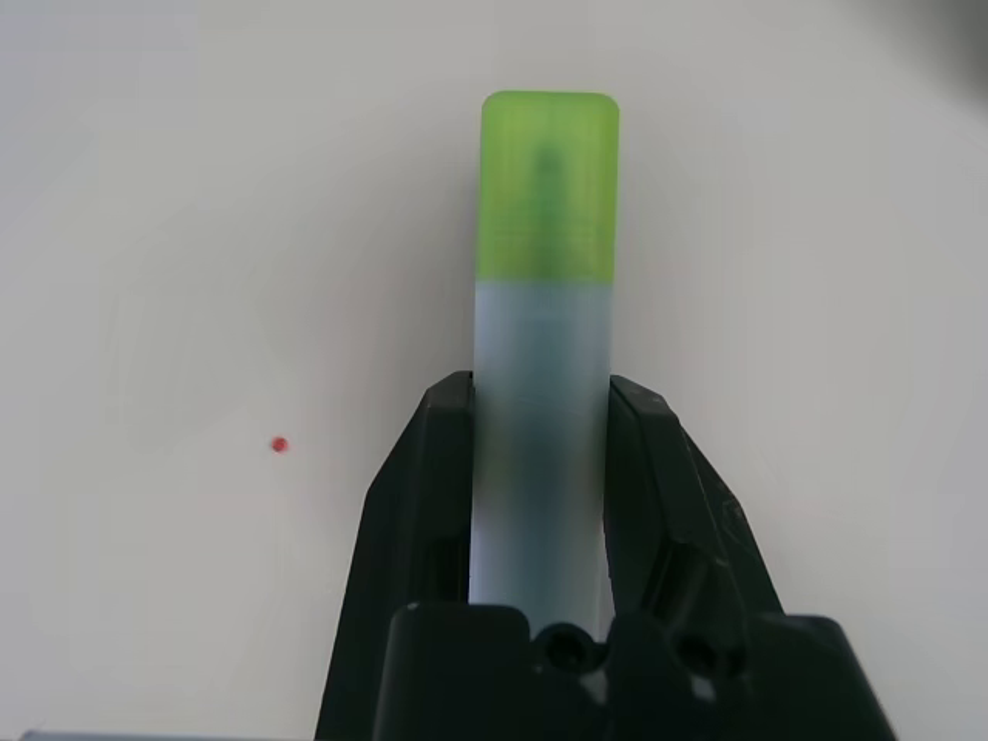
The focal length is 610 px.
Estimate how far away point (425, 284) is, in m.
0.159
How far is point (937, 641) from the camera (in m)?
0.138
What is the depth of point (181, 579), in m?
0.160
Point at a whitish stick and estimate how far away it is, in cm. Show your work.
Position in the image: (542, 372)
Edge pixels: (475, 359), (609, 364)
Apparent span = √((609 - 475)² + (364 - 359)²) = 134 px
Actual span ≈ 2.4 cm
Depth = focal length · actual span / apparent span = 610 · 2.4 / 134 = 10.9 cm
